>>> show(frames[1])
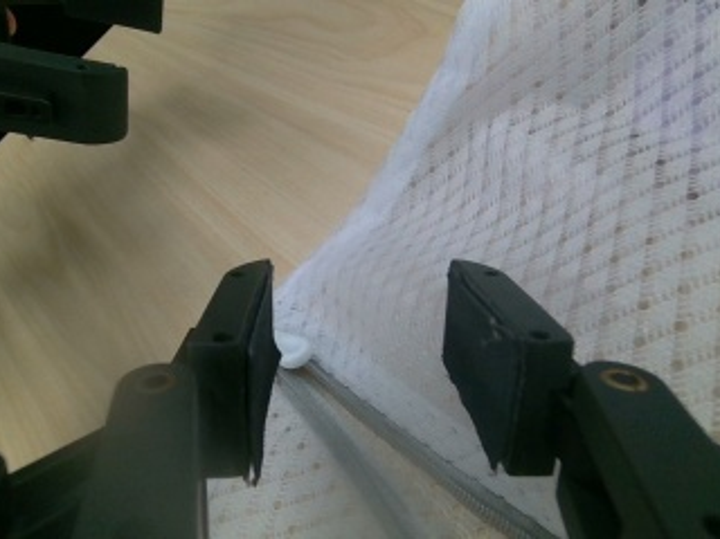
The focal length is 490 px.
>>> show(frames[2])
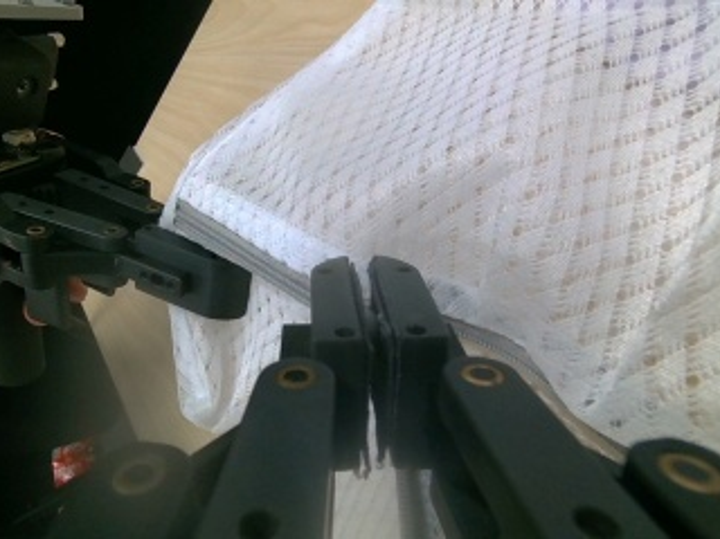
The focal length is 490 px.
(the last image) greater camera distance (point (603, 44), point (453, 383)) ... point (603, 44)
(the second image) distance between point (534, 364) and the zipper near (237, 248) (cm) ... 7.9
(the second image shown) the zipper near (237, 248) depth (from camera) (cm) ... 13.0
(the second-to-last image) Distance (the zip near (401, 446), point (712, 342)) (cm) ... 7.2
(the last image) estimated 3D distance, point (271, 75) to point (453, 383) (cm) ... 25.8
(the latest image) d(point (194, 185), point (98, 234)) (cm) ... 3.0
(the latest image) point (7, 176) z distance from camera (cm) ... 13.7
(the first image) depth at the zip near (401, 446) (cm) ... 12.7
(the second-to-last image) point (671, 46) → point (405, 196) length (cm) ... 7.8
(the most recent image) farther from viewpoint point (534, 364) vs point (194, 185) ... point (194, 185)
